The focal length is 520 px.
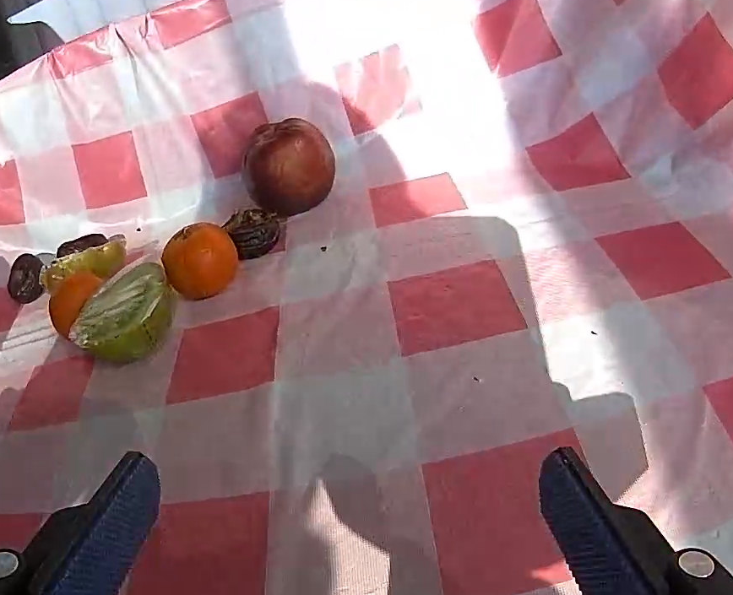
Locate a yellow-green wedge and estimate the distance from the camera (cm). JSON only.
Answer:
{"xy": [86, 262], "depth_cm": 29.2}

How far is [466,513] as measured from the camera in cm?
15.8

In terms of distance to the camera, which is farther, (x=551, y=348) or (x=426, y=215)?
(x=426, y=215)

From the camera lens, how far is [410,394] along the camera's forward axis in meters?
0.20

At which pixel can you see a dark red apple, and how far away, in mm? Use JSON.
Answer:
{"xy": [289, 165], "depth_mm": 320}

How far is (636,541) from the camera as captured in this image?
0.240ft

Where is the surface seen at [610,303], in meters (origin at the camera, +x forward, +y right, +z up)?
(0.218, 0.110, -0.002)

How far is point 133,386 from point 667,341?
0.25m

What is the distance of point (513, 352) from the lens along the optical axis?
0.21 m

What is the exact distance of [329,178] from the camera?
1.118ft

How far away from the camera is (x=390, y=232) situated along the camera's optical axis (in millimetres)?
303

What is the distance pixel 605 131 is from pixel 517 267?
0.14 m

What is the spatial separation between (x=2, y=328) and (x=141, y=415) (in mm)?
204

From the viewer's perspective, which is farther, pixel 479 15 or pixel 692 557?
pixel 479 15

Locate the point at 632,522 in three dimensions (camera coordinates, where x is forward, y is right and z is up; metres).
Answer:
(0.078, 0.048, -0.040)

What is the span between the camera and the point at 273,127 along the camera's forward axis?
1.101 feet

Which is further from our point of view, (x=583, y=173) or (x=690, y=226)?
(x=583, y=173)

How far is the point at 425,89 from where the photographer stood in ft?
1.17
